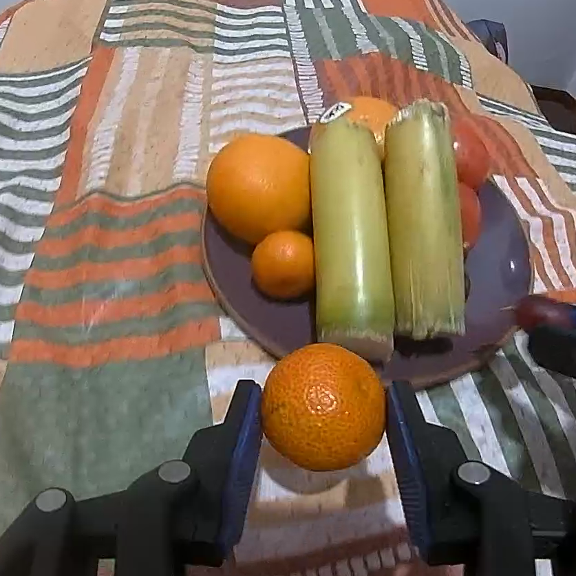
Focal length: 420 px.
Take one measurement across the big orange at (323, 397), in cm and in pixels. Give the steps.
True size ≈ 3.6 cm
Edge pixels: (323, 343), (323, 470)
Size in the image = 470 − 343 = 127 px
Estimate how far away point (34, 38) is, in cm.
29.6
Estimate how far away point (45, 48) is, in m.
0.297
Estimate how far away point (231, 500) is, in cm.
7.5
